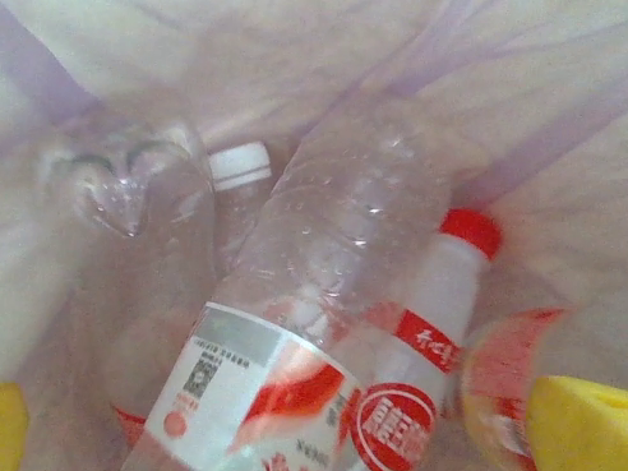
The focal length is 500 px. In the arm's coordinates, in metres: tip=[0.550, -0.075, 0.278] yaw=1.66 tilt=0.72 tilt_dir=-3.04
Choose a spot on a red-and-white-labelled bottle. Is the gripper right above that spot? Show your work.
Red-and-white-labelled bottle: pixel (273, 403)
Going straight down, the gripper lands at: (277, 391)
Gap right in the picture ~ -0.001 m
Gap up in the picture ~ -0.003 m
Picture right, in the arm's axes = (cos(yaw), sin(yaw)) = (cos(1.66), sin(1.66)) = (-0.089, 0.996)
Picture up, in the arm's axes = (-sin(yaw), cos(yaw)) = (-0.996, -0.089)
Move = gap right * picture right + gap up * picture up = -0.001 * (-0.089, 0.996) + (-0.003) * (-0.996, -0.089) = (0.003, -0.001) m
New position = tip + move = (0.550, -0.075) + (0.003, -0.001) = (0.553, -0.076) m
Length of the move = sqrt(0.003**2 + (-0.001)**2) = 0.003 m
Lined up (within 0.02 m)? 0.003 < 0.02, so yes
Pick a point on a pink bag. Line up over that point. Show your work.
Pink bag: pixel (236, 17)
Going straight down, the gripper lands at: (277, 391)
Gap right in the picture ~ -0.012 m
Gap up in the picture ~ 0.119 m
Picture right, in the arm's axes = (cos(yaw), sin(yaw)) = (cos(1.66), sin(1.66)) = (-0.089, 0.996)
Picture up, in the arm's axes = (-sin(yaw), cos(yaw)) = (-0.996, -0.089)
Move = gap right * picture right + gap up * picture up = -0.012 * (-0.089, 0.996) + 0.119 * (-0.996, -0.089) = (-0.117, -0.023) m
New position = tip + move = (0.550, -0.075) + (-0.117, -0.023) = (0.433, -0.098) m
Length of the move = sqrt((-0.117)**2 + (-0.023)**2) = 0.119 m
Already lined up (within 0.02 m)? 0.119 >= 0.02, so no
